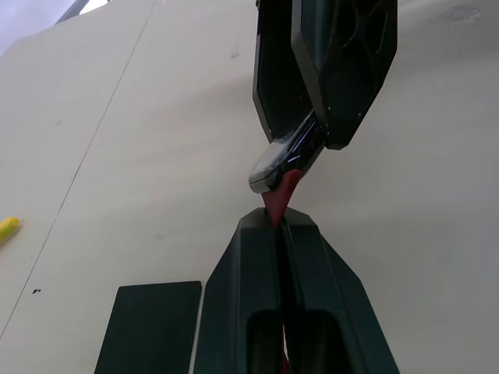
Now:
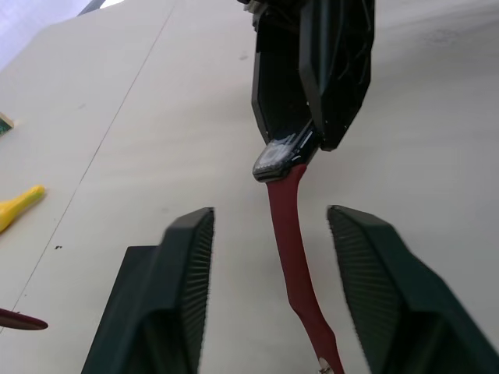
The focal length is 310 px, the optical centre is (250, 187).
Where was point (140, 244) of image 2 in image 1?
[134, 283]
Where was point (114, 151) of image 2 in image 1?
[96, 171]
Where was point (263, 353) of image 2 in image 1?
out of view
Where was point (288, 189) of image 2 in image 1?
moved
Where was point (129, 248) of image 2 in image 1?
[120, 288]
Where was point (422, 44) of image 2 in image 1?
[440, 25]
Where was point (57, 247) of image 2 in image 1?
[35, 291]
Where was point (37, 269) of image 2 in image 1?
[11, 320]
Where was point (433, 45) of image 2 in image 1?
[453, 24]
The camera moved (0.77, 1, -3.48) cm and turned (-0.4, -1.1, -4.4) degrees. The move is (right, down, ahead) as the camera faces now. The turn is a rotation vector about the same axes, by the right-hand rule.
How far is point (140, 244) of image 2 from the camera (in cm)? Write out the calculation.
In image 1: (134, 283)
Lens distortion: small
With the camera's turn undone = (134, 283) rotated by (0.4, 1.1, 4.4) degrees = (134, 271)
Parallax in y = 271 - 244 = 27 px
Pixels from centre = 271 - 187 = 84 px
Depth = (focal length * move down - pixels from centre * move ahead) / parallax = (310 * 1 - 84 * (-3.48)) / 27 = (310 - (-292.32)) / 27 = 602.32 / 27 = 22.3 cm
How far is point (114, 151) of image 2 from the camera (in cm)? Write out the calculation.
In image 1: (96, 171)
Lens distortion: small
With the camera's turn undone = (96, 171) rotated by (0.4, 1.1, 4.4) degrees = (105, 158)
Parallax in x = 105 - 114 = -9 px, too small to triangulate
Depth ~ 29.9 cm
